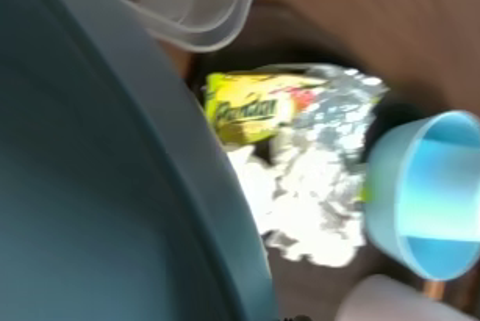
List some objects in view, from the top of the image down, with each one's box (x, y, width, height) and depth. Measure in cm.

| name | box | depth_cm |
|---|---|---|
| crumpled silver foil | [267, 64, 119, 202] | 30.1 |
| yellow candy wrapper | [205, 74, 122, 72] | 26.9 |

